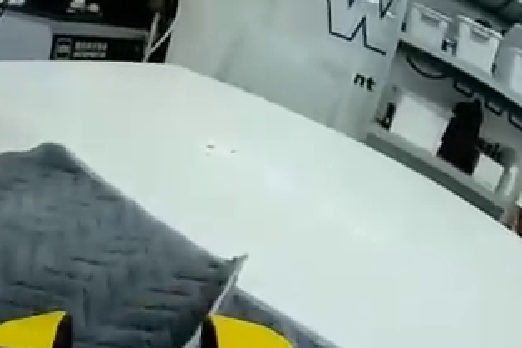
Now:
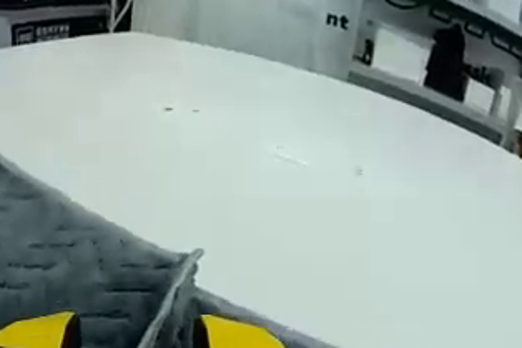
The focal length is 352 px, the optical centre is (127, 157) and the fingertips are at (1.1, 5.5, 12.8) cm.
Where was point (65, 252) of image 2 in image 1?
[142, 244]
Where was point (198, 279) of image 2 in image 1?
[238, 280]
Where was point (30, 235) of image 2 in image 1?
[112, 229]
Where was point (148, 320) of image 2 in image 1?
[209, 304]
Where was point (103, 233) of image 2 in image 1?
[169, 235]
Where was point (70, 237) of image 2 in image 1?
[145, 234]
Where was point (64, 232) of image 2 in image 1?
[139, 230]
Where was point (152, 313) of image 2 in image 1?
[212, 299]
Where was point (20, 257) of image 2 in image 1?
[106, 244]
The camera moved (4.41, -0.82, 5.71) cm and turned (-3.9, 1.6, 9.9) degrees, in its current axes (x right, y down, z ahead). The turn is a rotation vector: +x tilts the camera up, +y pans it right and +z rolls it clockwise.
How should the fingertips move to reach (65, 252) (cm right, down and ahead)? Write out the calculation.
Same point in image 1: (142, 244)
Lens distortion: small
Without the rotation = (142, 244) rotated by (3.9, -1.6, -9.9) degrees = (145, 216)
Disparity in x = 145 − 65 = 80 px
Pixels from centre = 145 − 127 = 18 px
Depth = (focal length × move right − pixels from centre × move ahead) / disparity = (352 × 4.41 − 18 × 5.71) / 80 = (1552.32 − 102.78) / 80 = 1449.54 / 80 = 18.1 cm
Right of the camera ≈ -3.3 cm
Down from the camera ≈ 5.1 cm
Offset = (right, down, depth) − fingertips = (-3.3, 5.1, 18.1) − (1.1, 5.5, 12.8) = (-4.4, -0.4, 5.3) cm
If I closed now, would that point be between the fingertips? no
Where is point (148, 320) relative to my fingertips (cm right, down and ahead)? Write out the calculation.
Same point in image 1: (209, 304)
Lens distortion: too large to triangulate
Depth ≈ 14.2 cm
Right of the camera ≈ 0.9 cm
Down from the camera ≈ 7.1 cm
Offset = (right, down, depth) − fingertips = (0.9, 7.1, 14.2) − (1.1, 5.5, 12.8) = (-0.2, 1.6, 1.4) cm
If I closed now, would that point be between the fingertips? maybe
